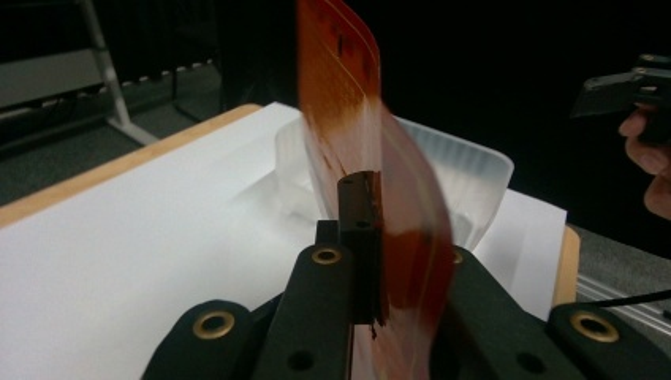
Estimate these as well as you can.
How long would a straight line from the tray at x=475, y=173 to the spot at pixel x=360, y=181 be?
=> Close to 326mm.
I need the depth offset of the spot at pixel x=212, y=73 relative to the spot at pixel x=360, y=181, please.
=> Around 2327mm deeper.
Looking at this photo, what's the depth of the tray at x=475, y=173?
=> Maybe 392mm.
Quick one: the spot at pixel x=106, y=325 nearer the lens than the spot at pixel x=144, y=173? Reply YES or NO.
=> YES.
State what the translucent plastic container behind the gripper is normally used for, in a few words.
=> holding or storing things
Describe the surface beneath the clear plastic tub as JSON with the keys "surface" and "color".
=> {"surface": "covered table", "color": "white"}
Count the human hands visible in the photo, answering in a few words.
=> one hand
